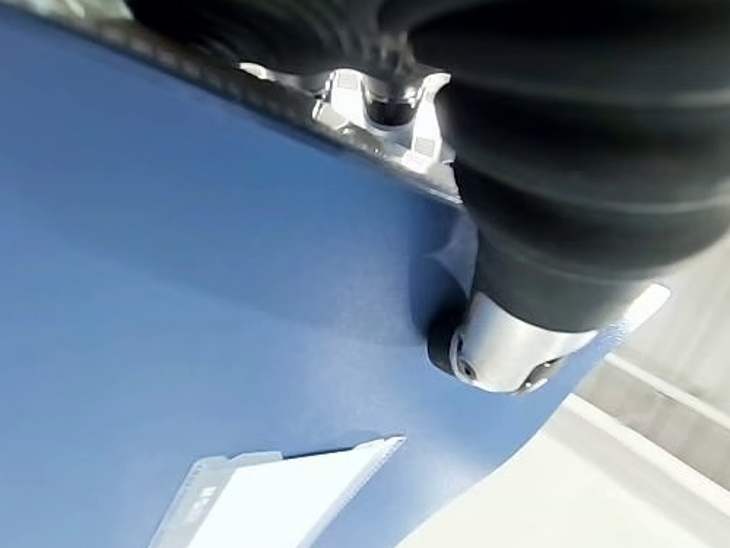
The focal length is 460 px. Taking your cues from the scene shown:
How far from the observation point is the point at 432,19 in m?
0.06

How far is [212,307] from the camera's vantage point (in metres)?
0.10

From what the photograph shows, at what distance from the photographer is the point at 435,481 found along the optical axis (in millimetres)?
184

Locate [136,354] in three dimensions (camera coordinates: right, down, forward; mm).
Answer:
(-48, 17, 94)

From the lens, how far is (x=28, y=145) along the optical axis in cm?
6.7

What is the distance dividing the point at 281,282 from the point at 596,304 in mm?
61

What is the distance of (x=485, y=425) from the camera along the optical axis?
17.0 cm

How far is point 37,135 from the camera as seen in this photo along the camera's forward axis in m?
0.07

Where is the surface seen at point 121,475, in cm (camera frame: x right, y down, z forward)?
(-6.3, 5.2, 11.1)

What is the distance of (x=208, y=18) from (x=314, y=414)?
9.9cm

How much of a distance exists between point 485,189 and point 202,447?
0.10m

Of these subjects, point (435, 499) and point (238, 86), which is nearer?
point (238, 86)

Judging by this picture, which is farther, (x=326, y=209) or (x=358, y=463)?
(x=358, y=463)

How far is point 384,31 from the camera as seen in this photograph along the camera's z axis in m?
0.07

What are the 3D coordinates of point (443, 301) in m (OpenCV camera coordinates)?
(0.021, 0.008, 0.124)

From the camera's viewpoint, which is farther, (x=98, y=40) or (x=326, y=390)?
(x=326, y=390)

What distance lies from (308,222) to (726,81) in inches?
2.65

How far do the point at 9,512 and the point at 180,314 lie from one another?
70mm

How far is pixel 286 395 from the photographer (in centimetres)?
12.2

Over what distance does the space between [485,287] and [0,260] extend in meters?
0.09

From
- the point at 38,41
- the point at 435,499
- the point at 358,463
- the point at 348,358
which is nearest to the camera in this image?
the point at 38,41

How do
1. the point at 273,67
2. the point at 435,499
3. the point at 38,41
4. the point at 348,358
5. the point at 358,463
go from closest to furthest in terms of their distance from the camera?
the point at 38,41 → the point at 273,67 → the point at 348,358 → the point at 358,463 → the point at 435,499

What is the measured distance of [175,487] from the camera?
0.12m
